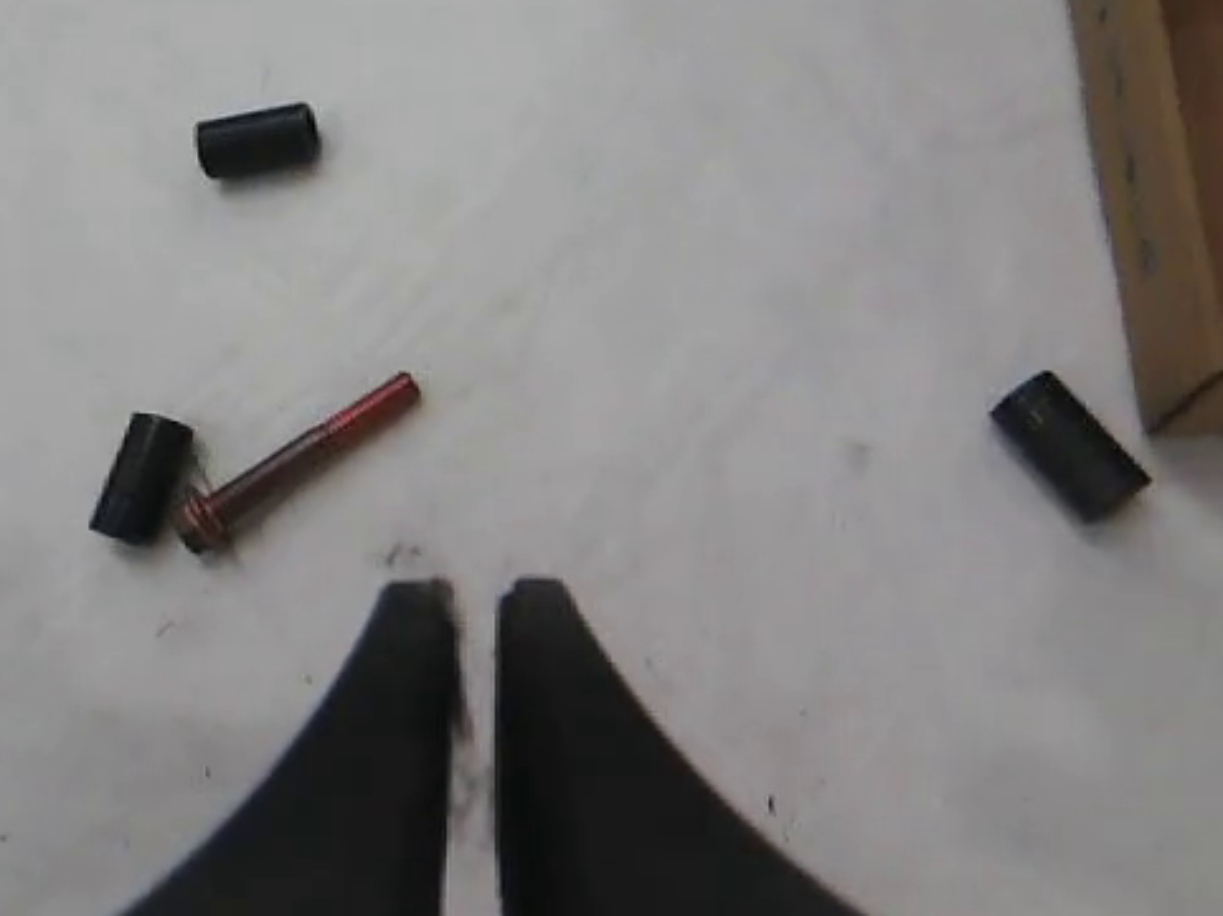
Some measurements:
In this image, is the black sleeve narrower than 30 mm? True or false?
True
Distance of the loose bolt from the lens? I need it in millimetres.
316
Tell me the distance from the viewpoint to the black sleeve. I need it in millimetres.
270
